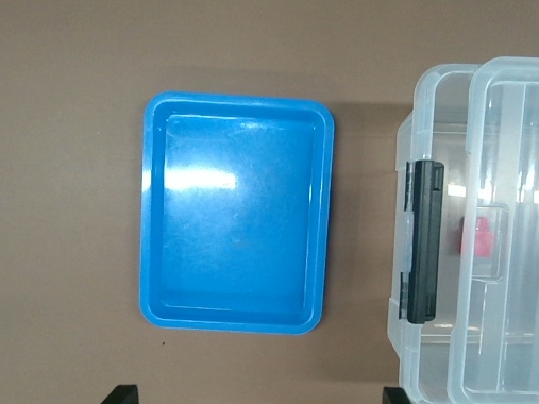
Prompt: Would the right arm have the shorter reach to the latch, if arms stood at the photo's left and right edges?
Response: Yes

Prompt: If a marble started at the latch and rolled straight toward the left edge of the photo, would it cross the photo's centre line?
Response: Yes

